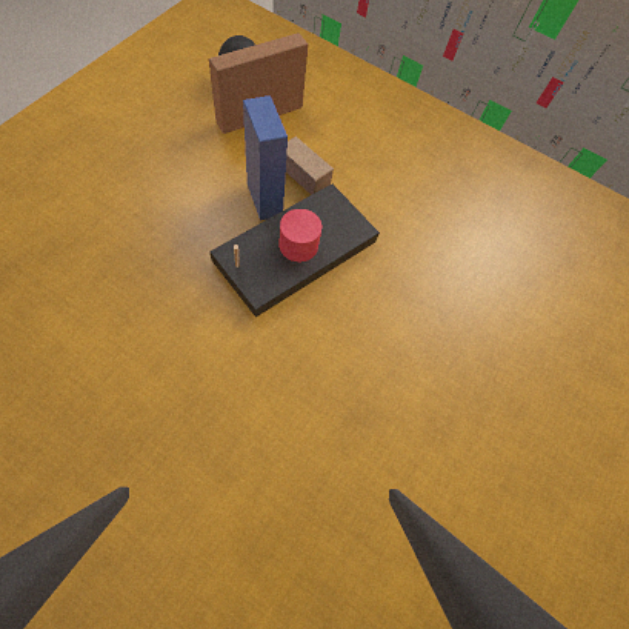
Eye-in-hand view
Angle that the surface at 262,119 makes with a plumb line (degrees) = 89
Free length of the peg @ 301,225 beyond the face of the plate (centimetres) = 3.3
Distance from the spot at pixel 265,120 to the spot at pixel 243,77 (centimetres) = 13.1
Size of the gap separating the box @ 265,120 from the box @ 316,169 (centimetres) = 2.4
